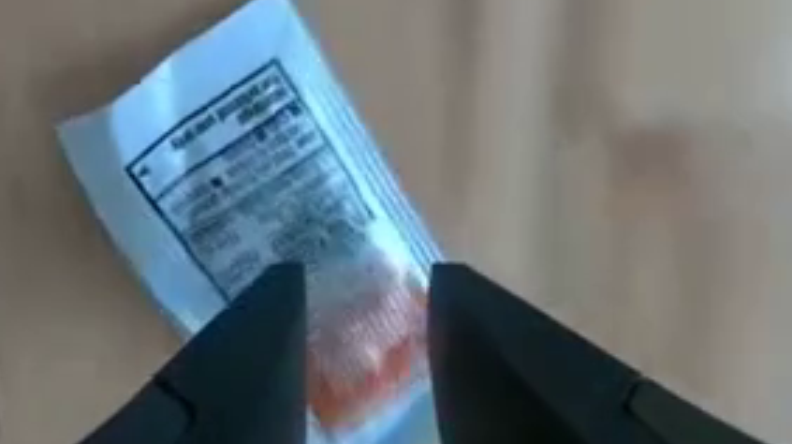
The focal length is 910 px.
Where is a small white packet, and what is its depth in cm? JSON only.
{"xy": [231, 155], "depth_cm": 11.0}
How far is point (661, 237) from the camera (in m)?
0.13
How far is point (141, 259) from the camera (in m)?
0.11
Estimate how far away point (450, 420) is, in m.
0.09
